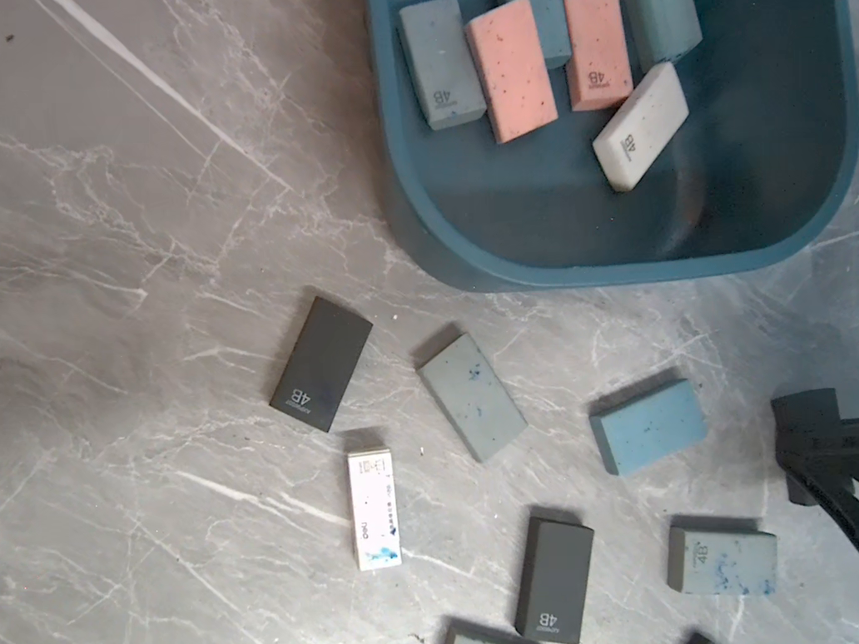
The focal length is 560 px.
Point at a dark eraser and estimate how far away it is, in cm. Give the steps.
Pixel: (325, 355)
Endpoints: (298, 419), (345, 309)
Apparent size = sqrt((345 - 298)^2 + (419 - 309)^2) = 120 px
Actual size ≈ 4.4 cm
Distance from the camera = focal length * actual size / apparent size = 560 * 4.4 / 120 = 20.5 cm
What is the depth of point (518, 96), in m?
0.224
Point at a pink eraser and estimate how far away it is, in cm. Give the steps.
Pixel: (502, 33)
Endpoints: (481, 78), (543, 60)
Apparent size = sqrt((543 - 481)^2 + (78 - 60)^2) = 65 px
Actual size ≈ 2.6 cm
Distance from the camera = focal length * actual size / apparent size = 560 * 2.6 / 65 = 22.4 cm
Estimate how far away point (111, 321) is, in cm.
21.5
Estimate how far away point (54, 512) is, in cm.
20.9
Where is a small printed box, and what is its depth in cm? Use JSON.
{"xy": [369, 463], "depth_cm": 21.5}
